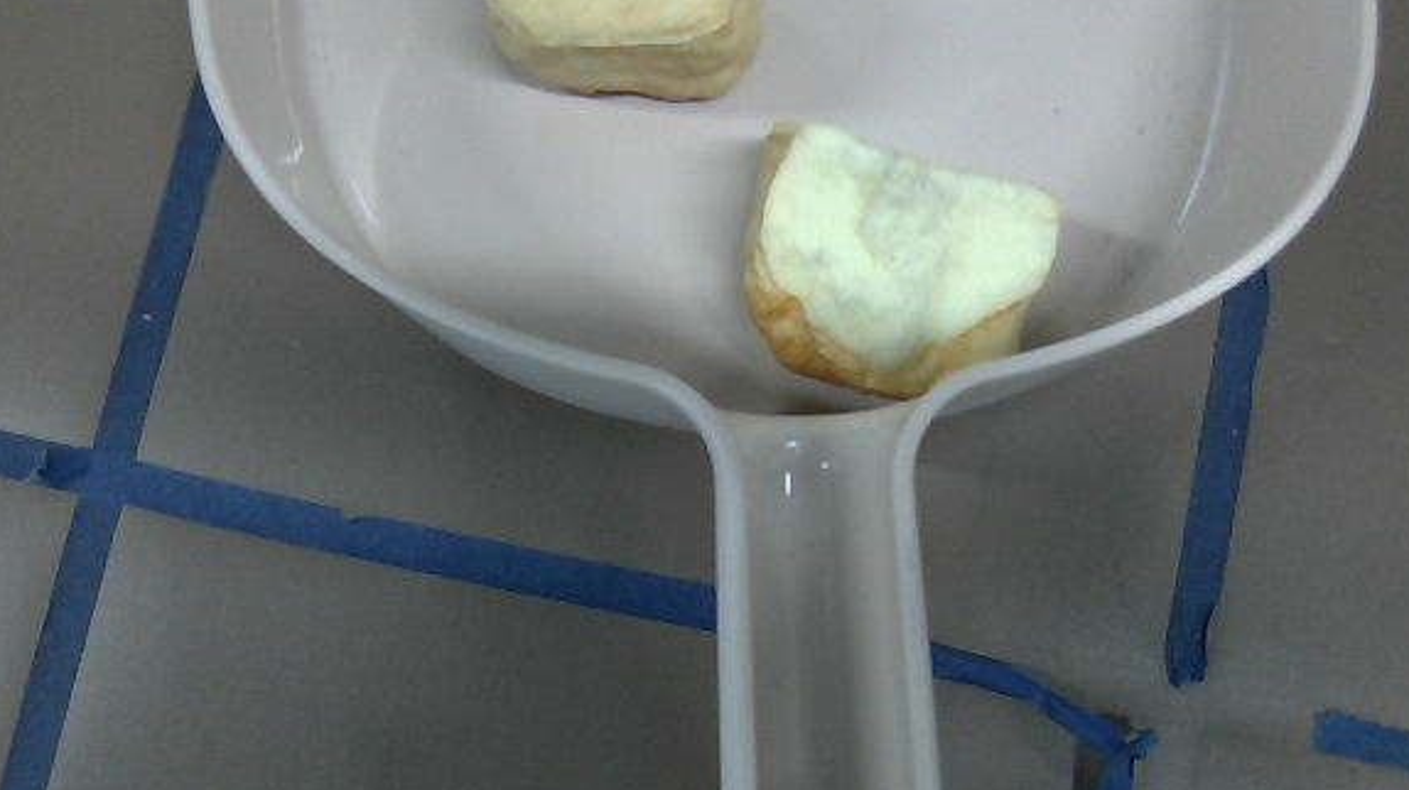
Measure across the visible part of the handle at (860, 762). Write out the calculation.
Real size ≈ 2.8 cm
Opposite edges: (723, 770), (936, 759)
Size in pixels = √((936 - 723)² + (770 - 759)²) = 213 px
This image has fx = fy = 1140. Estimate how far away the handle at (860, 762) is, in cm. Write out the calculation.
Depth = focal length × real size / size in pixels = 1140 × 2.8 / 213 = 15.0 cm
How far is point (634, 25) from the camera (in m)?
0.21
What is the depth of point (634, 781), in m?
0.24
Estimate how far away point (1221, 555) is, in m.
0.25
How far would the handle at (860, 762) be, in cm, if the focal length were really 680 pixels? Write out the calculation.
Depth = focal length × real size / size in pixels = 680 × 2.8 / 213 = 8.9 cm
